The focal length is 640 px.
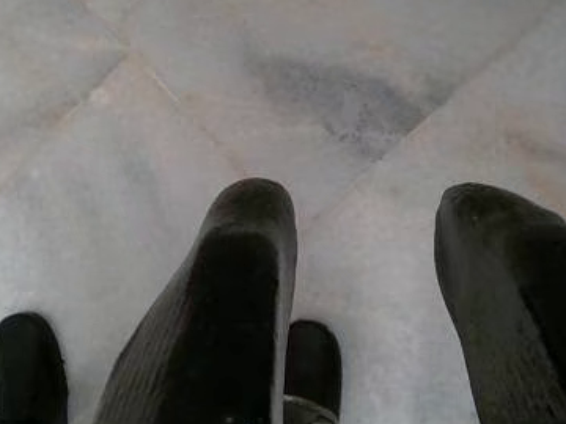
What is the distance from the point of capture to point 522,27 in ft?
2.190

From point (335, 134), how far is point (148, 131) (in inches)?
8.16

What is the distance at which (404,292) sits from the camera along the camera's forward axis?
2.164 feet

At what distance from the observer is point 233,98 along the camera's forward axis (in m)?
0.692

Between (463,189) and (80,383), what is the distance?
65.9cm

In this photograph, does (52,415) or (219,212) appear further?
(52,415)

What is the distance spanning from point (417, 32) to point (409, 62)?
35 mm

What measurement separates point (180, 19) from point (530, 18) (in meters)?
0.384

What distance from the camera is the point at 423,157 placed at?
667 millimetres

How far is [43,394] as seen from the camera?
2.105ft

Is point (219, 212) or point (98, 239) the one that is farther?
point (98, 239)

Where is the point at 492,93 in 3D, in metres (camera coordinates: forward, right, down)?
(0.664, 0.221, -0.125)

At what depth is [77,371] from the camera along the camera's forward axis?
68.5 centimetres

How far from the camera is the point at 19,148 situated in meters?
0.715

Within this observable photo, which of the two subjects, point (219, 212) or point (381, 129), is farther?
point (381, 129)

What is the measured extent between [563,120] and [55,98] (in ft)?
1.826

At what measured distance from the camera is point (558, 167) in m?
0.655

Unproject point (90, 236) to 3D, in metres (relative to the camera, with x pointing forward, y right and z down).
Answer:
(0.696, -0.211, 0.026)

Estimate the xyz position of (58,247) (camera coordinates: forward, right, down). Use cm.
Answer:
(69.9, -24.6, 3.9)

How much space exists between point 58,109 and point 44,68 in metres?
0.054

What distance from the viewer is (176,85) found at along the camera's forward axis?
0.700m
